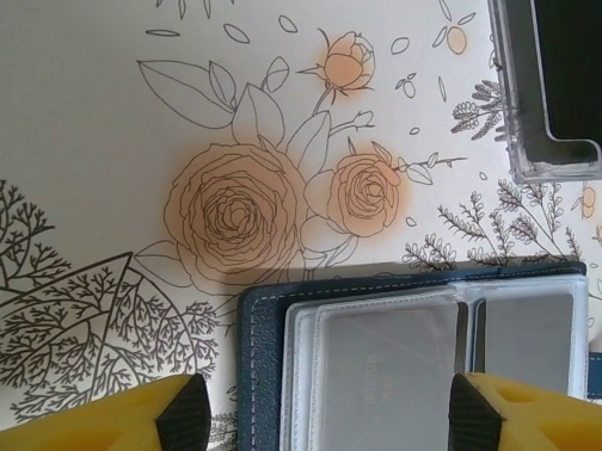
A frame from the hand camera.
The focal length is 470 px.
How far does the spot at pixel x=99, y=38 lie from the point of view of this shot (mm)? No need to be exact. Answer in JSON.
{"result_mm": 108}

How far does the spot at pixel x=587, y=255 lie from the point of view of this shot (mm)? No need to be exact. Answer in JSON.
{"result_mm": 202}

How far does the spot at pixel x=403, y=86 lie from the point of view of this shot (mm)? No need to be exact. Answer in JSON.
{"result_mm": 149}

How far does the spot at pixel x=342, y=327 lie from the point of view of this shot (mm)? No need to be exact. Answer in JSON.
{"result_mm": 128}

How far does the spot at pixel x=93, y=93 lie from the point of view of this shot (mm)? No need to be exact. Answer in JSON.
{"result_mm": 108}

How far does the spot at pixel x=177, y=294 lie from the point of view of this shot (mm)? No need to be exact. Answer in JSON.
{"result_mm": 120}

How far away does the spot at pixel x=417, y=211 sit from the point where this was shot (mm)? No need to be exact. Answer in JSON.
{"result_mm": 155}

